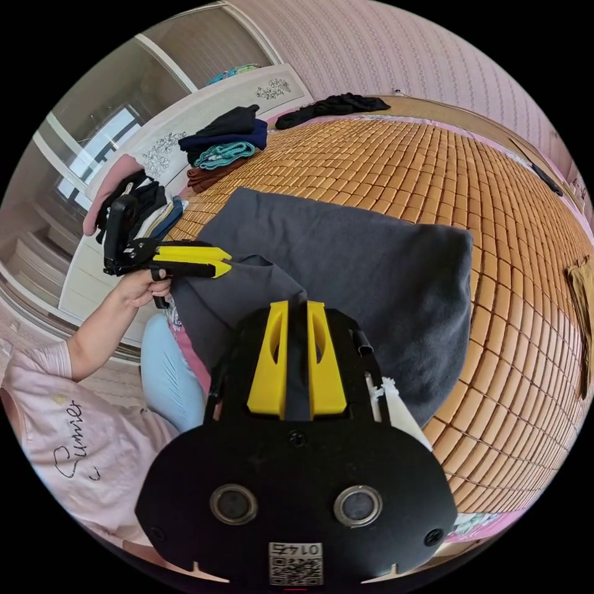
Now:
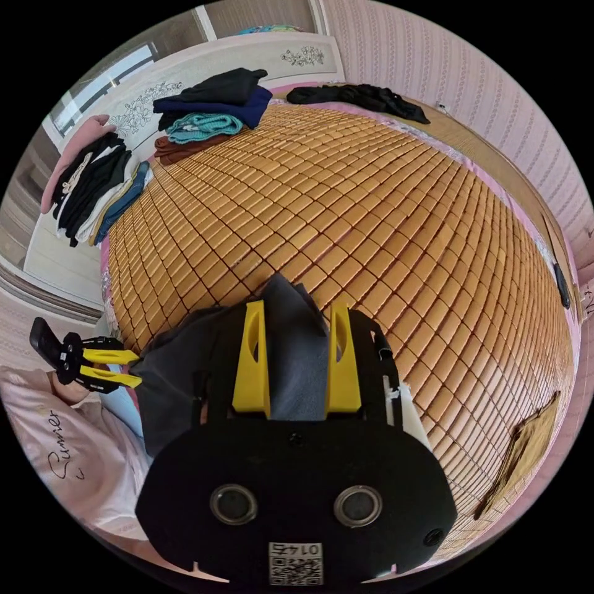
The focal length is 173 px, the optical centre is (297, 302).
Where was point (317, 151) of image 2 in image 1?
[316, 147]
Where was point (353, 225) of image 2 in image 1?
[355, 172]
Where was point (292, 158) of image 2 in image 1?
[300, 156]
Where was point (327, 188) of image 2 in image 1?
[331, 161]
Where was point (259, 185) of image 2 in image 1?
[285, 174]
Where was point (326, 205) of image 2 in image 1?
[334, 168]
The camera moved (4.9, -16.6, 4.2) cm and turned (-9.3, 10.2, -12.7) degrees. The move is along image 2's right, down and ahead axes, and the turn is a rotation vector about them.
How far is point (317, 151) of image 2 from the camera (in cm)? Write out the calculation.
Same point in image 1: (316, 147)
Lens distortion: too large to triangulate
Depth by eye ~ 25.8 cm
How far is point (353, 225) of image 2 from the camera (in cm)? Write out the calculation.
Same point in image 1: (355, 172)
Lens distortion: too large to triangulate
Depth by eye ~ 20.4 cm
